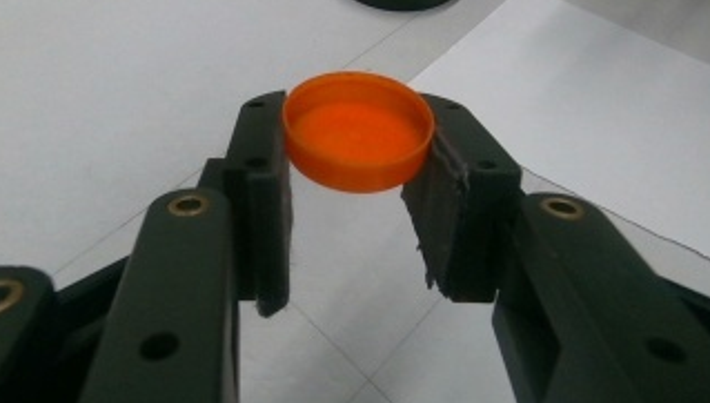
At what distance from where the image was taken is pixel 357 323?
14.8cm

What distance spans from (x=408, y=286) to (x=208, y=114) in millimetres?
102

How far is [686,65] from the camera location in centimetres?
22.0

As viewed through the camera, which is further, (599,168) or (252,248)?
(599,168)

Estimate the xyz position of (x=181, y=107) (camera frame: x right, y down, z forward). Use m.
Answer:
(-0.070, -0.038, 0.189)

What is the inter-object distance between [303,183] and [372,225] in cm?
2.9

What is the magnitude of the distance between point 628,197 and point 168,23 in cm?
20.5

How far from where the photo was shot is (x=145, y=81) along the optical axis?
19.5 centimetres

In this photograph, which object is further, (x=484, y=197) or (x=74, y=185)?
(x=74, y=185)

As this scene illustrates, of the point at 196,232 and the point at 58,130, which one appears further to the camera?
the point at 58,130

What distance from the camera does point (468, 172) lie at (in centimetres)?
7.7

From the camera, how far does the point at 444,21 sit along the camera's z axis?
0.23m

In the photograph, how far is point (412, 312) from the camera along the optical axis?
0.498 feet

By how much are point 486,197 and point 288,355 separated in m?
0.09

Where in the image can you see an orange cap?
(357, 132)

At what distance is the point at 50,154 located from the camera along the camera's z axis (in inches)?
6.77

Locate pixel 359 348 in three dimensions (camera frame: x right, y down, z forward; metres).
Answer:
(0.001, 0.043, 0.144)

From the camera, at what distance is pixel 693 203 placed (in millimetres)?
180
